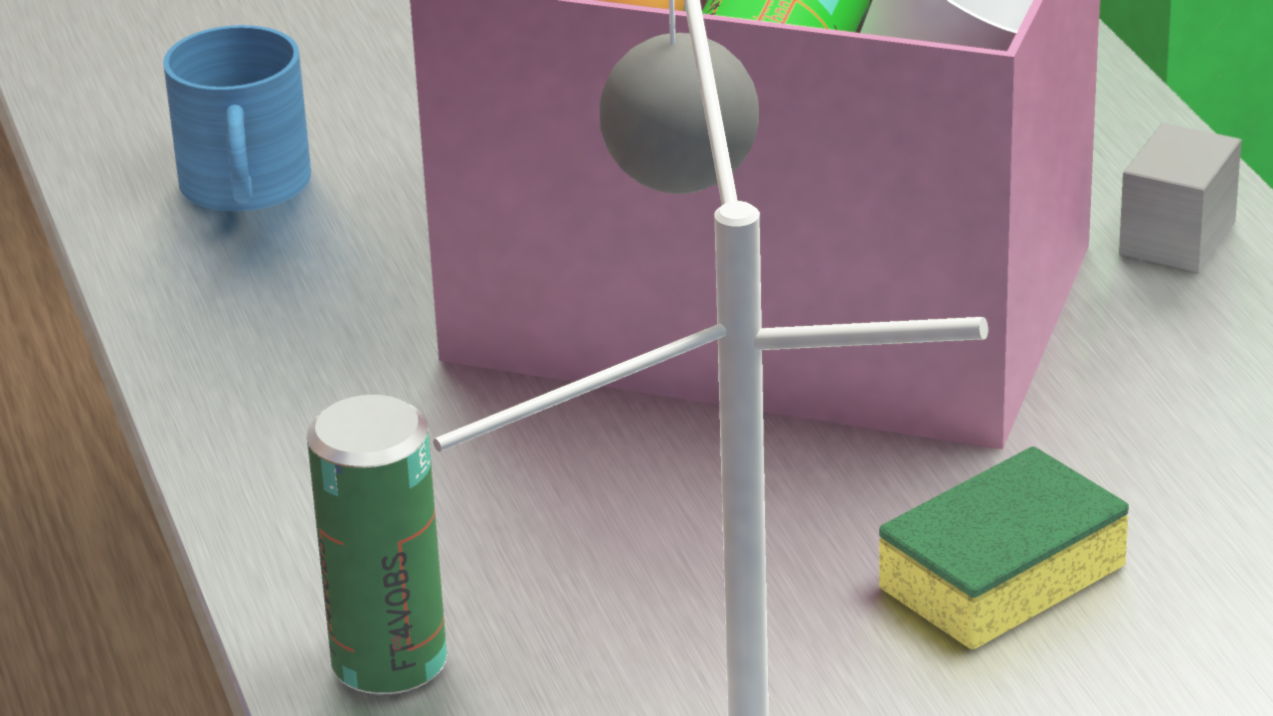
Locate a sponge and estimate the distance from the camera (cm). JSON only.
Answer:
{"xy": [1002, 546], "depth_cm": 155.9}

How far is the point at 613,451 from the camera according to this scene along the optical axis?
66.80 inches

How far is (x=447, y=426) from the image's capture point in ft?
5.647

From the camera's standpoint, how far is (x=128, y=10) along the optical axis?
6.944ft

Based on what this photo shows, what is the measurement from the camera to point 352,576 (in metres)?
1.502

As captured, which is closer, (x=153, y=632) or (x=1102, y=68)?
(x=1102, y=68)

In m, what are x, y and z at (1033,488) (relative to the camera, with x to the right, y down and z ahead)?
(0.186, 0.061, 1.596)

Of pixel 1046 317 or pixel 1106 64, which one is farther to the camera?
pixel 1106 64

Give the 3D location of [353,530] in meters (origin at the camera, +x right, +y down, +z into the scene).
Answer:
(-0.124, 0.075, 1.487)

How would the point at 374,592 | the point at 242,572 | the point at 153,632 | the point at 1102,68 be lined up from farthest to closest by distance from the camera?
the point at 153,632 > the point at 1102,68 > the point at 242,572 > the point at 374,592

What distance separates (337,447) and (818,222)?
0.982 feet

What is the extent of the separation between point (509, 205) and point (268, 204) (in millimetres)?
250

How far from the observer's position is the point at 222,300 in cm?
182.8

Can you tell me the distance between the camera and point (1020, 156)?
1.618 m

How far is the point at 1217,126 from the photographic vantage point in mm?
3056

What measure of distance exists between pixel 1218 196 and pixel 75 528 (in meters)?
1.232

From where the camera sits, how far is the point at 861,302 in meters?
1.667

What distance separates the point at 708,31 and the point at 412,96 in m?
0.432

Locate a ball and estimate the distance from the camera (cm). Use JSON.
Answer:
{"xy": [672, 114], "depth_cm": 138.7}
